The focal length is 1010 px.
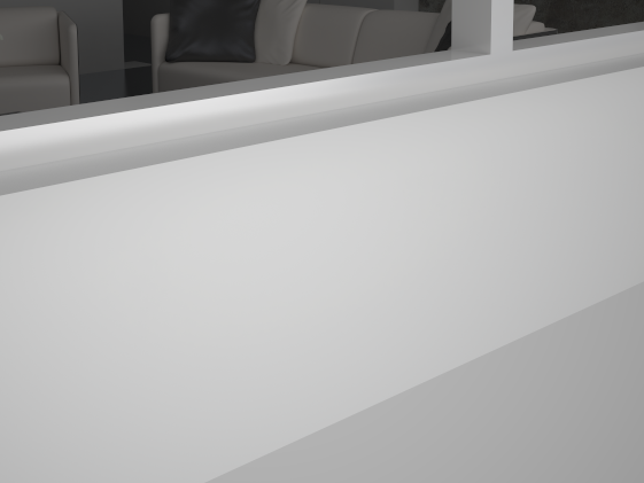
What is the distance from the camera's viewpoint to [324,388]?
257 cm

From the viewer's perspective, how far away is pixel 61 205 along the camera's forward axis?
6.32 ft

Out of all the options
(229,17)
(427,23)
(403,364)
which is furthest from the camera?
(229,17)

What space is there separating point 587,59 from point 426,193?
1.74 ft

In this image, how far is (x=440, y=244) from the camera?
2761 millimetres

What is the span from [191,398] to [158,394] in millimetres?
92

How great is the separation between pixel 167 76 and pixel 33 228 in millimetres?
4110

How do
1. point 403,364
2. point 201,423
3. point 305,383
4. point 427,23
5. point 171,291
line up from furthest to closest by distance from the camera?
point 427,23
point 403,364
point 305,383
point 201,423
point 171,291

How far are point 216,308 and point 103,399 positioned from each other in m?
0.31

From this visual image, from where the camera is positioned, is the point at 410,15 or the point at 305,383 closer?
the point at 305,383

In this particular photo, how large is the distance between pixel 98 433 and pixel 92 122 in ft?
2.61

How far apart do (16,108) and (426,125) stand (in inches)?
134

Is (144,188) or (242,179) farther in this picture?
(242,179)

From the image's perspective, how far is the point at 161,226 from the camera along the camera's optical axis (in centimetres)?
210

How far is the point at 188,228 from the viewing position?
216 cm

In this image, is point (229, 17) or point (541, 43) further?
point (229, 17)

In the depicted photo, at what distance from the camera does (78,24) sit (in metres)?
7.76

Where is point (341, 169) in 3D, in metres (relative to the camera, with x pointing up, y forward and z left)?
(0.17, 2.44, -0.05)

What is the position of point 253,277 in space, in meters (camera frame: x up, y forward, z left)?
(-0.08, 2.32, 0.16)

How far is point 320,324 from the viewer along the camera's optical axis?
8.22ft

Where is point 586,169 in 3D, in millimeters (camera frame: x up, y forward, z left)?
(226, 3183, -812)

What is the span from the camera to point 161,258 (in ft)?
6.97

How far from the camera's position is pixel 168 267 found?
7.03 feet
